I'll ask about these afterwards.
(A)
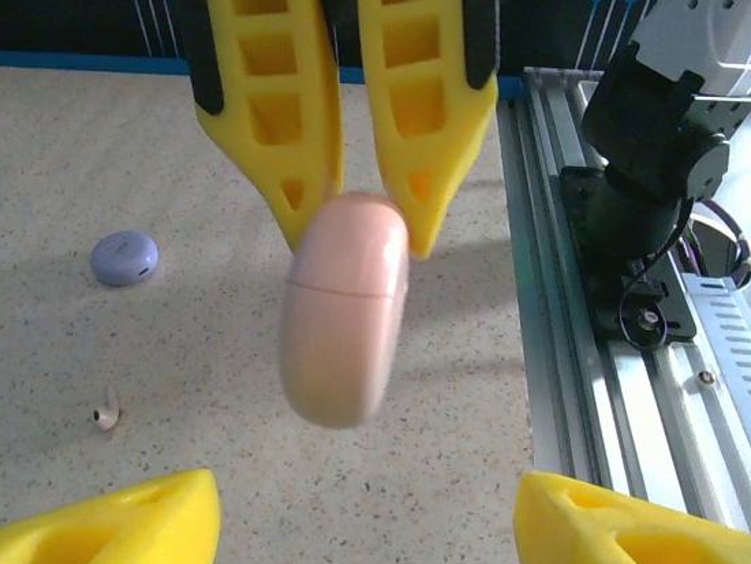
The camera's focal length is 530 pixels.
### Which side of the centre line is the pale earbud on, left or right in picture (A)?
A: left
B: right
A: left

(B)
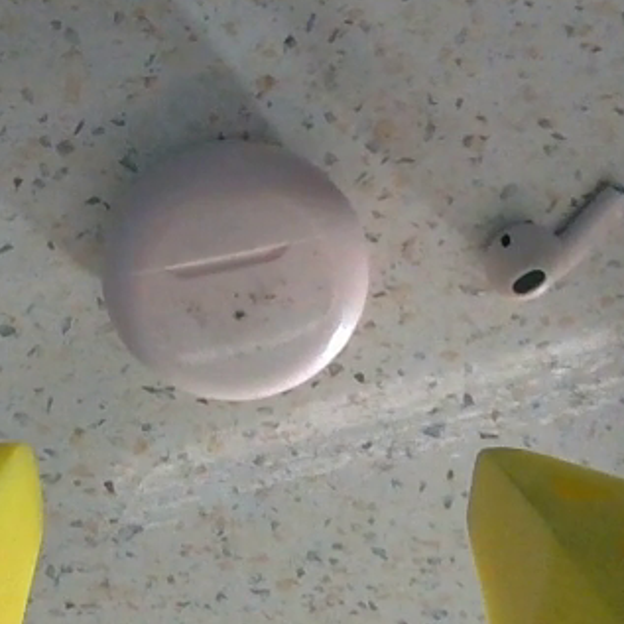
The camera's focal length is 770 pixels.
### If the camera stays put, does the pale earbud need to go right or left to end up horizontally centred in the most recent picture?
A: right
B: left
B: left

